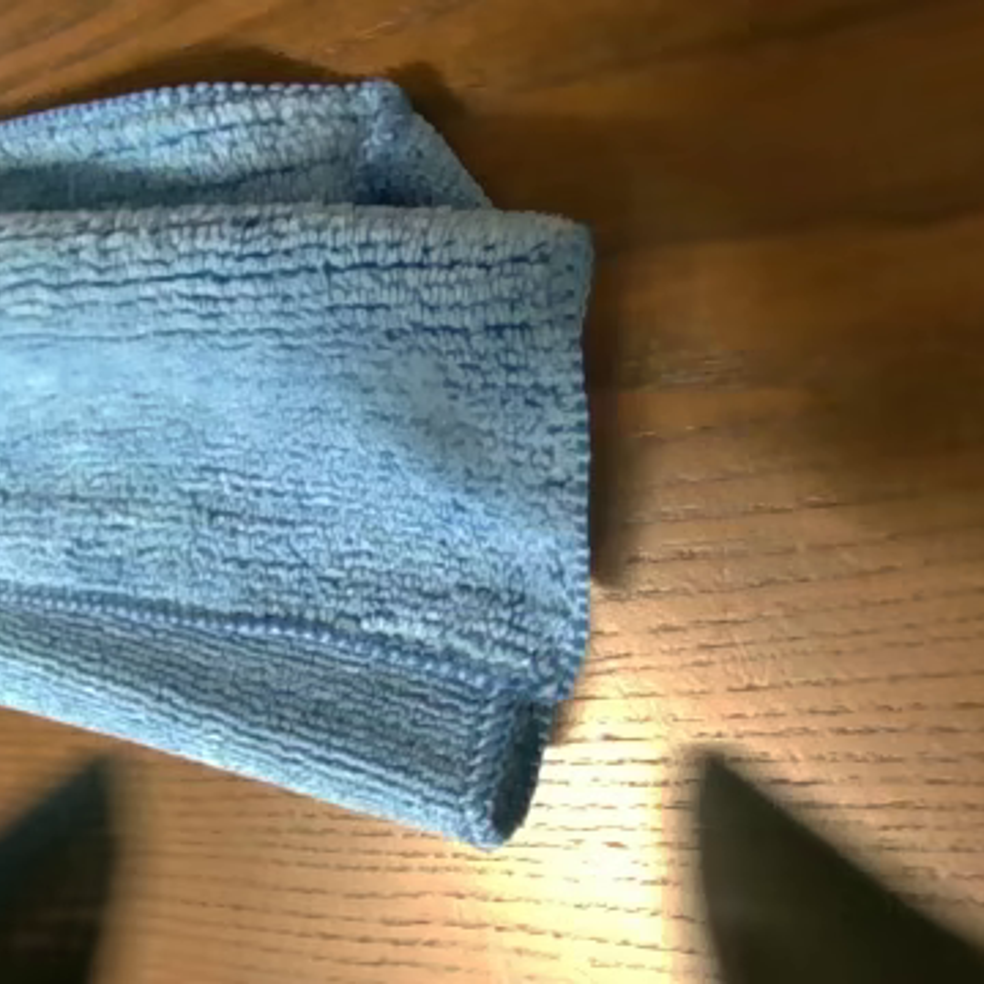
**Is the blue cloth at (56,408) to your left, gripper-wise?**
yes

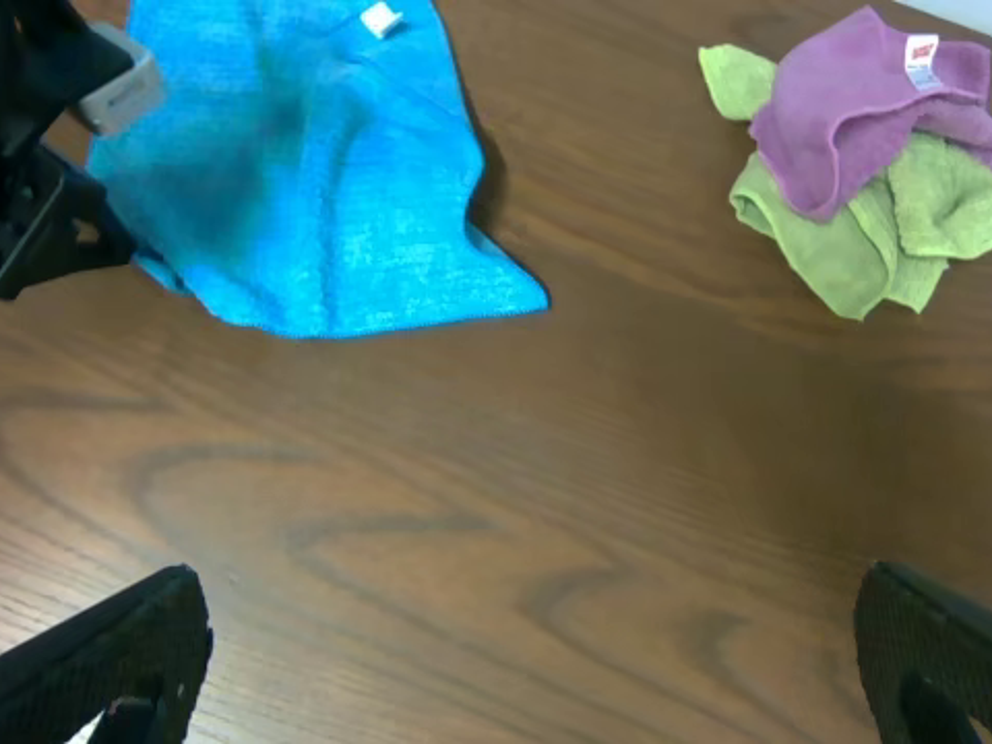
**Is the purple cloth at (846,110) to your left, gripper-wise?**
no

